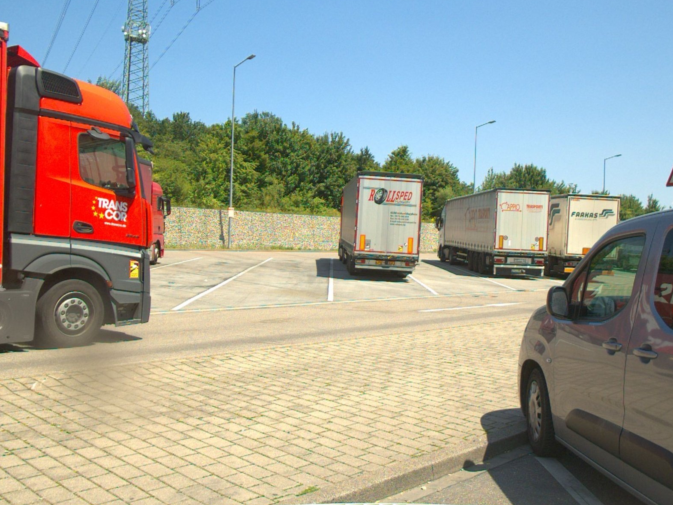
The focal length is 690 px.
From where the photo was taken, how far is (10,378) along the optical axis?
7.42m

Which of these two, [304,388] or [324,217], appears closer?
[304,388]

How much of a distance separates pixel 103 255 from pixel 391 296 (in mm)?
12327

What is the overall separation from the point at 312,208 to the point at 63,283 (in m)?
48.4

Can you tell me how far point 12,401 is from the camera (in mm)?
6023

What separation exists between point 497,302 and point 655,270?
52.0 feet

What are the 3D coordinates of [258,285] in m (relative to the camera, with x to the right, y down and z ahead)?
(-2.54, 1.01, 22.48)

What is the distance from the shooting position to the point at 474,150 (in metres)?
68.9

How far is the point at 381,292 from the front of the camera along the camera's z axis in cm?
2224

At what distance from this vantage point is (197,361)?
7.77 m

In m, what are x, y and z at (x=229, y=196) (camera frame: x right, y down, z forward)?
(-7.98, -3.98, 51.77)

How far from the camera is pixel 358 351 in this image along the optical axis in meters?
9.02

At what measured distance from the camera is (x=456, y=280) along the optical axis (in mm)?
29094

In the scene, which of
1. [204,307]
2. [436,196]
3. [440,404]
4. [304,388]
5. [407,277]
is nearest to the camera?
[440,404]

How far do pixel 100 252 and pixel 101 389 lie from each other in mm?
3687

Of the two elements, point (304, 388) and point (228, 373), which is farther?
point (228, 373)

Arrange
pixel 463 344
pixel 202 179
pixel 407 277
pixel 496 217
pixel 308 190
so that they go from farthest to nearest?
pixel 308 190 > pixel 202 179 > pixel 496 217 > pixel 407 277 > pixel 463 344

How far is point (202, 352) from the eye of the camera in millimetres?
9336

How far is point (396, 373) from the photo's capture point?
7732 mm

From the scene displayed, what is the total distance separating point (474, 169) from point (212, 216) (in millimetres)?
31149

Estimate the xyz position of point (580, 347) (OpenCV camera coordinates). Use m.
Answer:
(1.61, 0.60, 4.54)

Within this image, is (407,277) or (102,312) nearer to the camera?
(102,312)

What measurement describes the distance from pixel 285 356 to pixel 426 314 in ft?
24.6
